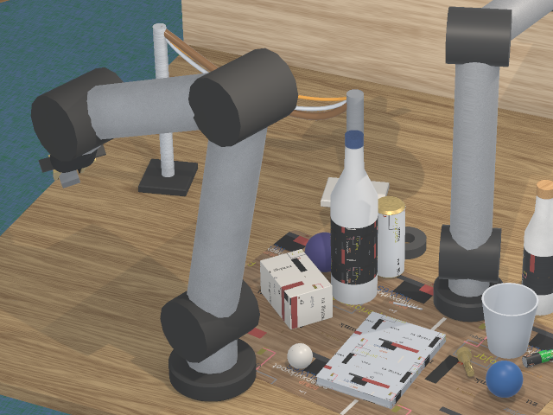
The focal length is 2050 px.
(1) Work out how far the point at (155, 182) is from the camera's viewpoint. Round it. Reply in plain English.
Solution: Measured from the camera, the point at (155, 182) is 3.6 m away.
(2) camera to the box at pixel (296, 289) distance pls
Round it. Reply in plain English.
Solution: Along the camera's viewing axis, the box at pixel (296, 289) is 3.3 m out.
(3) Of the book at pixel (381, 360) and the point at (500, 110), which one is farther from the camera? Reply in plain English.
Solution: As for the point at (500, 110) and the book at pixel (381, 360), the farther away is the point at (500, 110).
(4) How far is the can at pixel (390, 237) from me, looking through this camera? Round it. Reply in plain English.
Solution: The distance from the camera to the can at pixel (390, 237) is 3.4 m.
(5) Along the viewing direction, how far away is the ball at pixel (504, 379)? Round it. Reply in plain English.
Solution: The ball at pixel (504, 379) appears at a camera distance of 3.1 m.
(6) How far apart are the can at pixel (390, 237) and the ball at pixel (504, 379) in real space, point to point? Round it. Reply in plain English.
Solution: The can at pixel (390, 237) and the ball at pixel (504, 379) are 0.4 m apart.
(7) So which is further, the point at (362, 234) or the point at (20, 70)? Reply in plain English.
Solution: In terms of distance to the camera, between the point at (362, 234) and the point at (20, 70) the larger belongs to the point at (20, 70).
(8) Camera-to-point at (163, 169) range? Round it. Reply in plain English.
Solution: Measured from the camera, the point at (163, 169) is 3.7 m away.
